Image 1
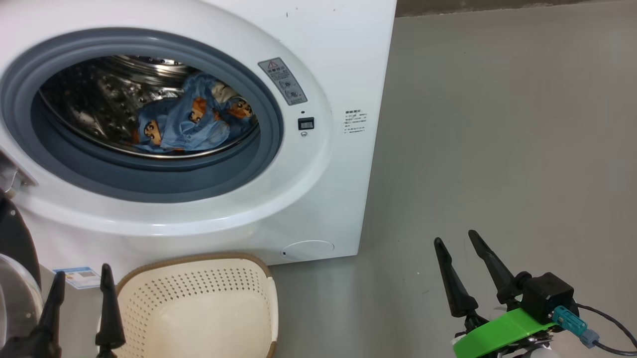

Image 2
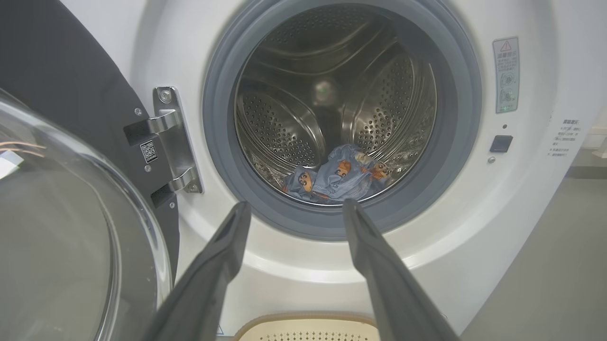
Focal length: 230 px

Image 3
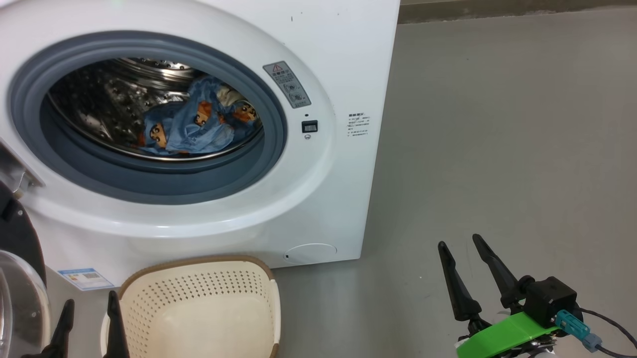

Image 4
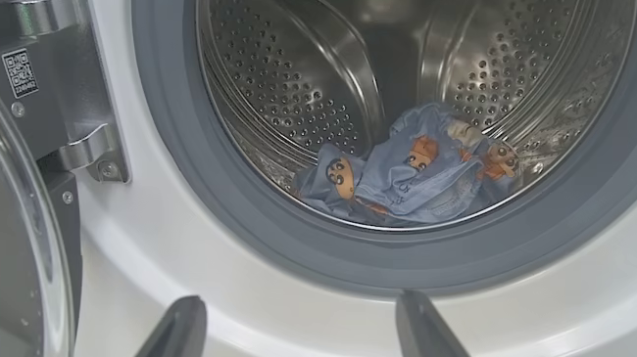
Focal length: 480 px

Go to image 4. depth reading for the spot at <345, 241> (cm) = 37.2
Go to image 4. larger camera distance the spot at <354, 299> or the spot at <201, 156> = spot at <354, 299>
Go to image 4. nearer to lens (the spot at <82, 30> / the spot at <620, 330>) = spot at <82, 30>
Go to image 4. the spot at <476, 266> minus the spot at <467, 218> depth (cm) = -6.0
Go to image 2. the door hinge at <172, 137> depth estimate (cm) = 26.2
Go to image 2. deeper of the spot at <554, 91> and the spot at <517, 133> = spot at <517, 133>
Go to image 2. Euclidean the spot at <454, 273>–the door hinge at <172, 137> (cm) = 44.6
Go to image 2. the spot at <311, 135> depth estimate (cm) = 63.0
